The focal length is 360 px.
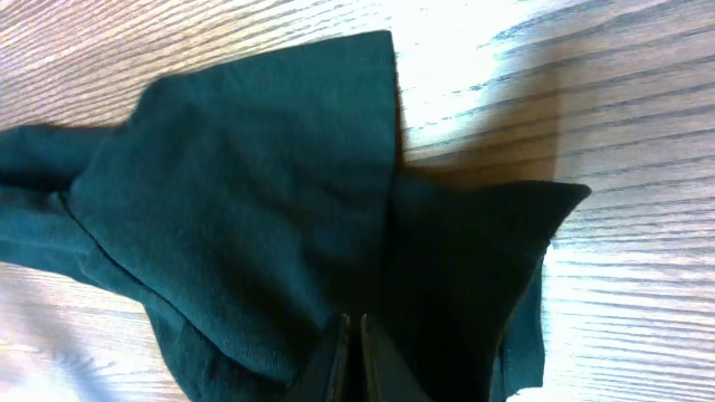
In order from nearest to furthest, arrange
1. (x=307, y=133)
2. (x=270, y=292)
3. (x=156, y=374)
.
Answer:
(x=307, y=133) < (x=270, y=292) < (x=156, y=374)

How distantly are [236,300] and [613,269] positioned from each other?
220 millimetres

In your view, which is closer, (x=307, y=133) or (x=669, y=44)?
(x=669, y=44)

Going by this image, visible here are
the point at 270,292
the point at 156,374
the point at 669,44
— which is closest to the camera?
the point at 669,44

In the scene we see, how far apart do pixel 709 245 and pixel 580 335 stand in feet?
0.26

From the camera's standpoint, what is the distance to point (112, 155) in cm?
26.4

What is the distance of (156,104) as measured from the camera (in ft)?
0.79

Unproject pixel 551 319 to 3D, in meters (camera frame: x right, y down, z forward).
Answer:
(0.116, 0.071, 0.211)

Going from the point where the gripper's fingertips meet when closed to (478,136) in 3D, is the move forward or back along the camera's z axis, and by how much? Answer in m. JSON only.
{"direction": "forward", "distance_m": 0.086}

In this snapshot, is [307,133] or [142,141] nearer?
[307,133]

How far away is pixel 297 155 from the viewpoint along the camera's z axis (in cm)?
21.7

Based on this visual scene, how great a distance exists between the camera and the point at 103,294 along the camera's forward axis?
15.64 inches

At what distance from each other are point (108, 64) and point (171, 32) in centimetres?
6.6

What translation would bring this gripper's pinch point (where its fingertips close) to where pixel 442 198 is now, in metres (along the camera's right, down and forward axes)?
(0.048, -0.035, 0.100)

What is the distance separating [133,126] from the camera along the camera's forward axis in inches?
9.95

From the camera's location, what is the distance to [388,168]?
20.1cm

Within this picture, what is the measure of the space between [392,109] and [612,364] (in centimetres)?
19.5

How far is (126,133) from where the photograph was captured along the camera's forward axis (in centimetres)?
25.6

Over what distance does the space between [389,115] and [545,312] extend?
0.15 m

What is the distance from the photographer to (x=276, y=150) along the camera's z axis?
221mm

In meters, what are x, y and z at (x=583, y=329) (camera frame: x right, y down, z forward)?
(0.132, 0.075, 0.206)

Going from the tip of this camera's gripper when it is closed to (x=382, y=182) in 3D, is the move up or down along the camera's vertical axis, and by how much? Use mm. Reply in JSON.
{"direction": "up", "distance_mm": 44}

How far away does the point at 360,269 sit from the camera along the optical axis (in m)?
0.22

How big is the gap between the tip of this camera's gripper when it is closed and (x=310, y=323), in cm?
14.8

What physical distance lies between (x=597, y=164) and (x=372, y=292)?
135 mm

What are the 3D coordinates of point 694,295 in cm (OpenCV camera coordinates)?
(16.7, 4.7, 17.7)
